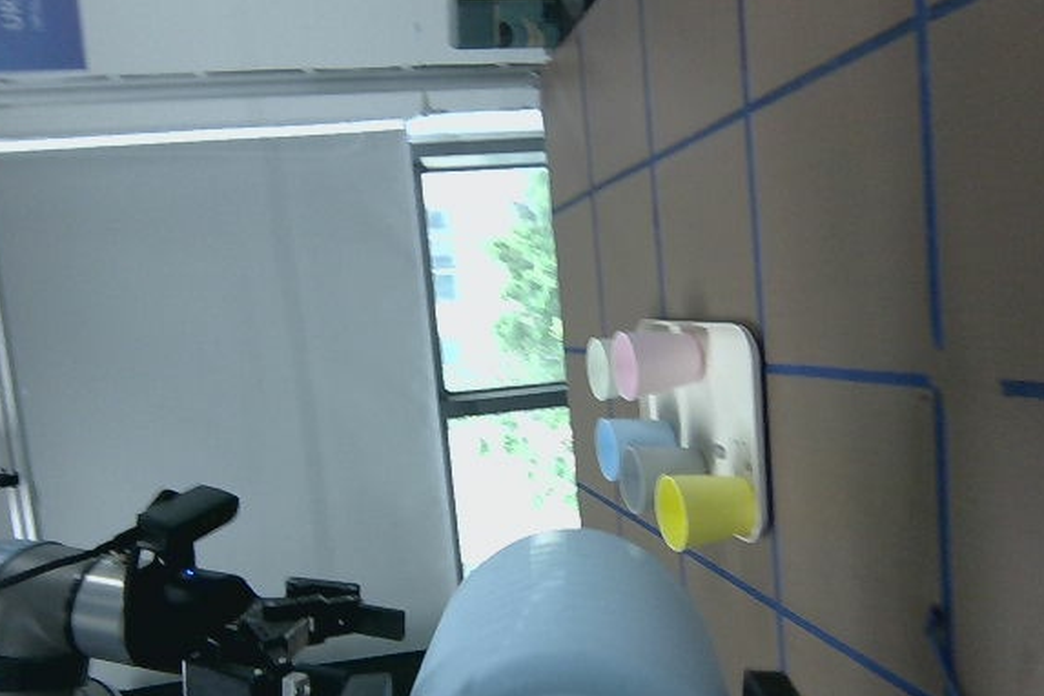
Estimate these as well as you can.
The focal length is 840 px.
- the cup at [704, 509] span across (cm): 6.7
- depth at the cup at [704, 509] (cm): 82.3
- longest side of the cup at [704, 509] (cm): 10.3
